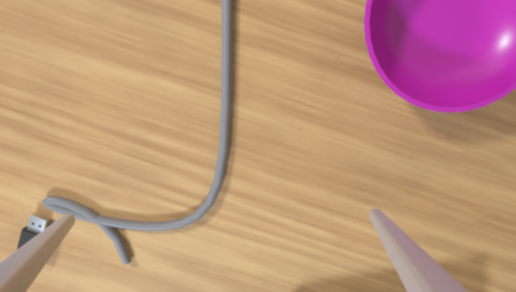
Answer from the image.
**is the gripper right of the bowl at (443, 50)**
No.

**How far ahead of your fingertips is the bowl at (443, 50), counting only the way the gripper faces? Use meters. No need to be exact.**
~0.13 m.

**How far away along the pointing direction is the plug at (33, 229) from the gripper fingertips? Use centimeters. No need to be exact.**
~11 cm.

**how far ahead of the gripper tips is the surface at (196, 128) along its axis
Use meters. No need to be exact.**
~0.13 m.

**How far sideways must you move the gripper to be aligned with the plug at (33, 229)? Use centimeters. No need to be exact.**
Left 15 cm.

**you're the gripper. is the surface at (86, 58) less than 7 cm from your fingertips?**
No.

